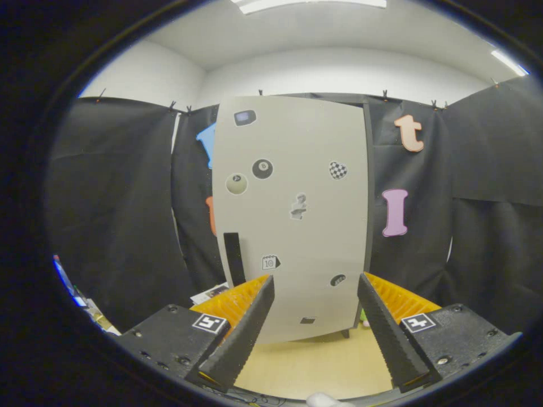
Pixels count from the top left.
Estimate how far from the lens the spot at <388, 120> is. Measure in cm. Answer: Looks like 80.6 cm.
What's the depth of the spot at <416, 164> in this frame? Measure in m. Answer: The camera is 0.780 m from the spot at <416, 164>.
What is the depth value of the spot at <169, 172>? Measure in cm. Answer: I'd estimate 106.0 cm.
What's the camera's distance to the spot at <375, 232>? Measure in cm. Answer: That's 89.5 cm.
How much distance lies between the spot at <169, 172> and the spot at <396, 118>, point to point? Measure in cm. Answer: Approximately 147.8 cm.
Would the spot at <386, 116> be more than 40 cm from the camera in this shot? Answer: Yes.
